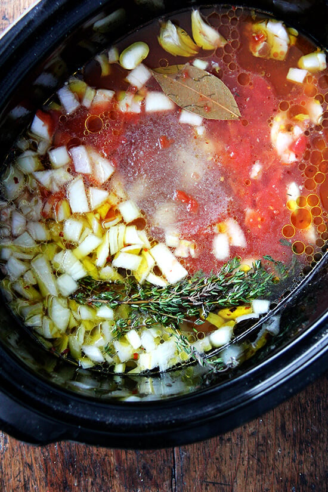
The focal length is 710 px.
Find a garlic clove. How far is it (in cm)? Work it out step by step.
Pixel: (205, 33)
Opposite edges: (191, 13), (216, 47)
Size in pixels = sqrt((216 - 191)**2 + (47 - 13)**2) = 42 px
True size ~ 2.8 cm
Distance from the camera = focal length * true size / size in pixels = 710 * 2.8 / 42 = 47.3 cm
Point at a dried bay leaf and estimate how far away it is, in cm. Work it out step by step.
Pixel: (198, 92)
Opposite edges: (153, 70), (241, 115)
Size in pixels = sqrt((241 - 153)**2 + (115 - 70)**2) = 99 px
True size ~ 6.6 cm
Distance from the camera = focal length * true size / size in pixels = 710 * 6.6 / 99 = 47.3 cm
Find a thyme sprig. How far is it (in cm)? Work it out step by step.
Pixel: (180, 293)
Opposite edges: (76, 300), (273, 282)
Size in pixels = sqrt((273 - 76)**2 + (300 - 282)**2) = 198 px
True size ~ 12.8 cm
Distance from the camera = focal length * true size / size in pixels = 710 * 12.8 / 198 = 45.9 cm
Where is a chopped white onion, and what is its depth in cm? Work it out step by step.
Pixel: (168, 263)
Opposite edges: (154, 246), (180, 279)
Size in pixels = sqrt((180 - 154)**2 + (279 - 246)**2) = 42 px
True size ~ 2.9 cm
Distance from the camera = focal length * true size / size in pixels = 710 * 2.9 / 42 = 49.0 cm
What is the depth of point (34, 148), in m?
0.47
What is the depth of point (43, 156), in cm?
47.3
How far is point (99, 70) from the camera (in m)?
0.48
